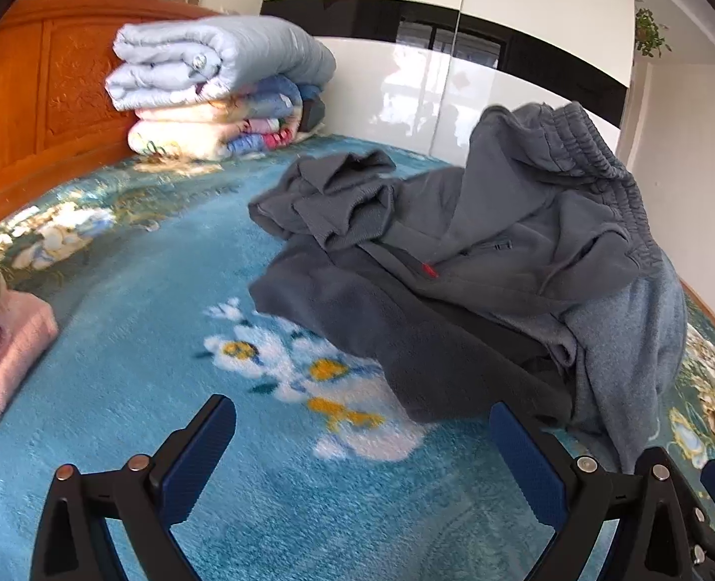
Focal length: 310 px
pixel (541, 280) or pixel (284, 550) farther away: pixel (541, 280)
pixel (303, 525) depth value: 0.111 metres
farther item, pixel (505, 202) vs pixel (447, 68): pixel (447, 68)
